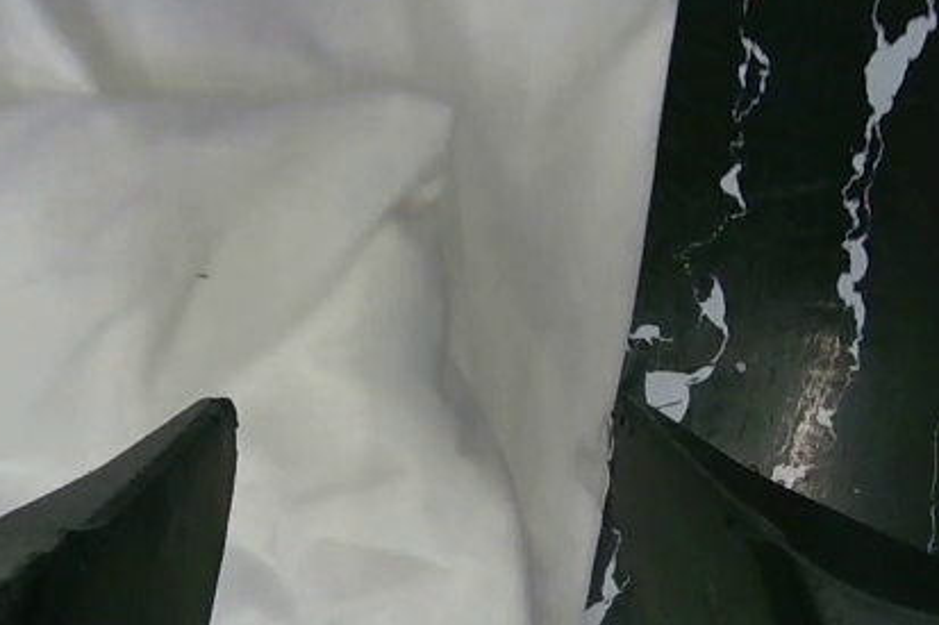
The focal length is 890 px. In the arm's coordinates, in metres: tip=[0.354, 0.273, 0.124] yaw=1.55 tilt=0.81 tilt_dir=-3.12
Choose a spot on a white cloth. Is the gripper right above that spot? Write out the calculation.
White cloth: at (133, 82)
Where the gripper would land: (431, 378)
Offset right in the image ≈ -0.069 m
Offset up in the image ≈ 0.070 m
Image right, in the arm's axes = (cos(yaw), sin(yaw)) = (cos(1.55), sin(1.55)) = (0.021, 1.000)
Image up, in the arm's axes = (-sin(yaw), cos(yaw)) = (-1.000, 0.021)
Move = offset right * image right + offset up * image up = -0.069 * (0.021, 1.000) + 0.070 * (-1.000, 0.021) = (-0.071, -0.068) m
Goal = tip + move = (0.354, 0.273) + (-0.071, -0.068) = (0.283, 0.205) m
Distance to move = sqrt((-0.071)^2 + (-0.068)^2) = 0.098 m
Lined up (within 0.02 m)? 0.098 >= 0.02, so no
